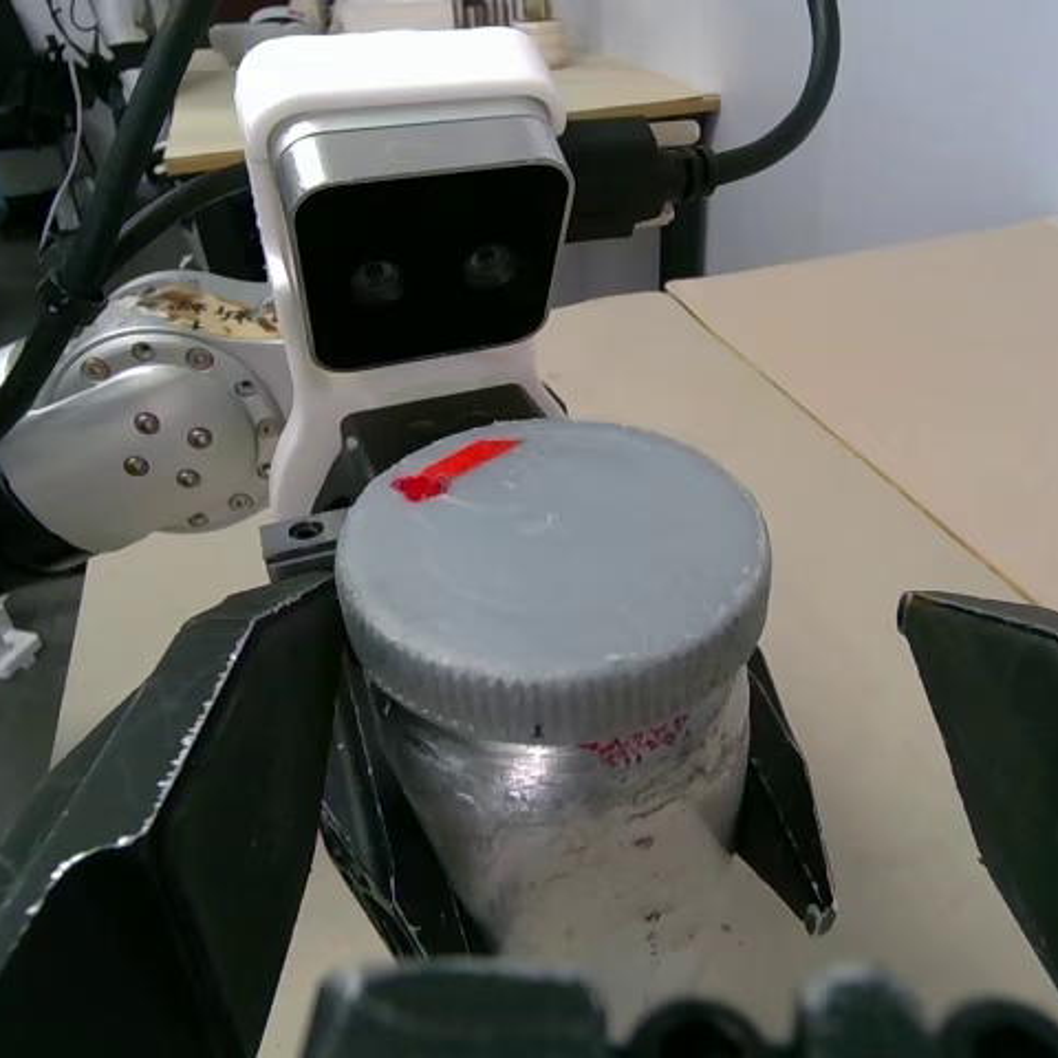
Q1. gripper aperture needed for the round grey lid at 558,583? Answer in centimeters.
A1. About 4.3 centimeters

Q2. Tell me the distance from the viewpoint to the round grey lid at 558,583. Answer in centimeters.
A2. About 8.5 centimeters

